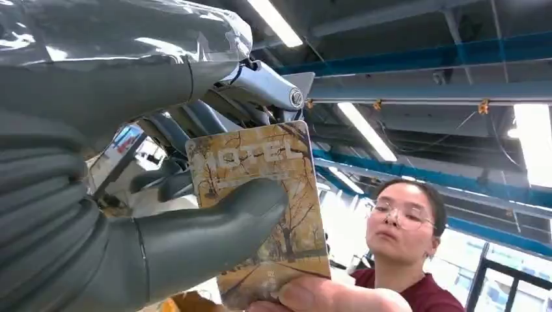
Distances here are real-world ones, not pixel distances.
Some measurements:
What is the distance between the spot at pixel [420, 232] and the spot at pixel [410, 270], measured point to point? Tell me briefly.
About 3.3 in.
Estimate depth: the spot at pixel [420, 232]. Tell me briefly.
Somewhere near 22.1 in.
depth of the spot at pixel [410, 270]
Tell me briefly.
Approximately 22.5 in.
